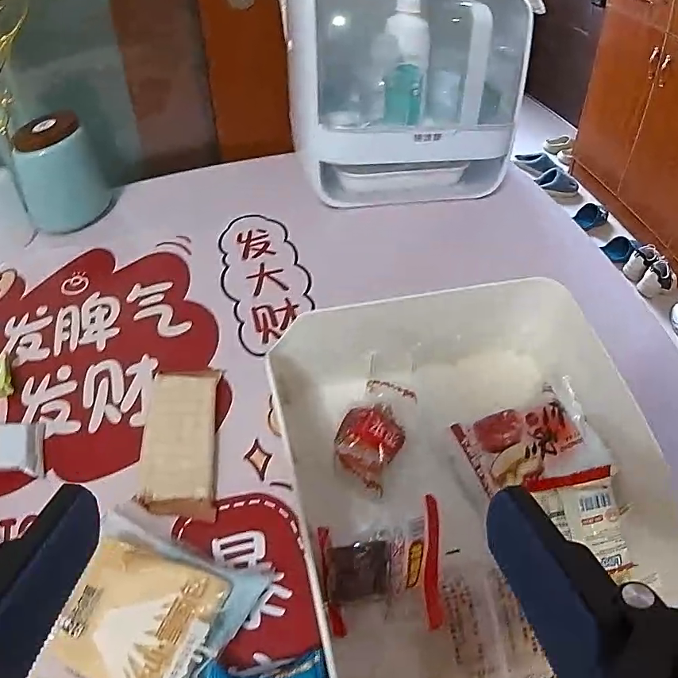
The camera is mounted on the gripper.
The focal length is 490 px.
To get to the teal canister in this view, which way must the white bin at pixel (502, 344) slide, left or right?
left

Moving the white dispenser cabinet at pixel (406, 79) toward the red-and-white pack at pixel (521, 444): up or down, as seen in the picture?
down

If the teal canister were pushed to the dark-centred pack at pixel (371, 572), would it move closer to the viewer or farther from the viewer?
closer

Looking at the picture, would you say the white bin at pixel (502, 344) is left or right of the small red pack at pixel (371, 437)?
right

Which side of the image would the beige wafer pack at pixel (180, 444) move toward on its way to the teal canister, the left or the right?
left

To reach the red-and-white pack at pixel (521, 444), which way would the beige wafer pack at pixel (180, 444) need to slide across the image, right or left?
right

